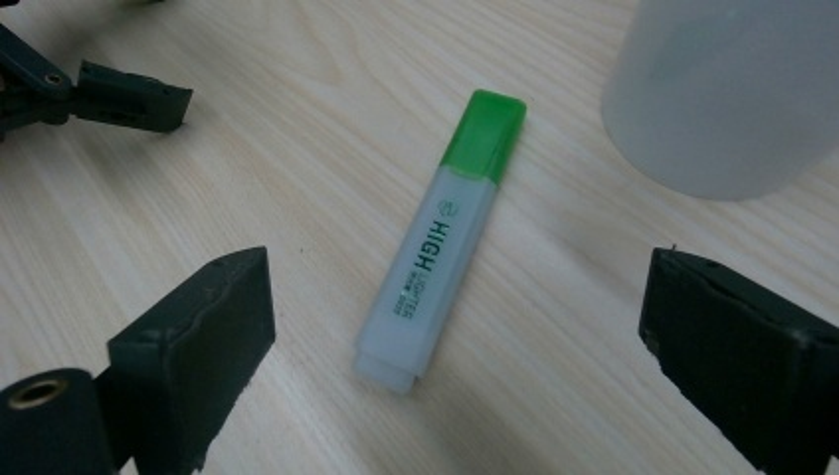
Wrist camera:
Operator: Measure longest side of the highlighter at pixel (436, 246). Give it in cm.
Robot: 11.9 cm
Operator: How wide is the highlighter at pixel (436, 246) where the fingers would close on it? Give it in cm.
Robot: 2.5 cm
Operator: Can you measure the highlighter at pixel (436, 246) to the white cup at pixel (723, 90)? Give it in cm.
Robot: 9.8 cm
